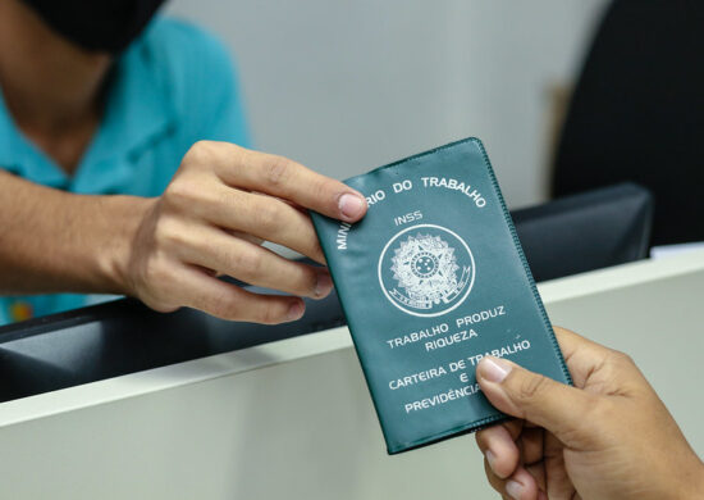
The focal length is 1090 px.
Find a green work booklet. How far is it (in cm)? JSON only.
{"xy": [435, 292], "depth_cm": 58.3}
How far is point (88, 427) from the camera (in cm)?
57.4
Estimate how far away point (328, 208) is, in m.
0.577
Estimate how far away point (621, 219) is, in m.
0.746
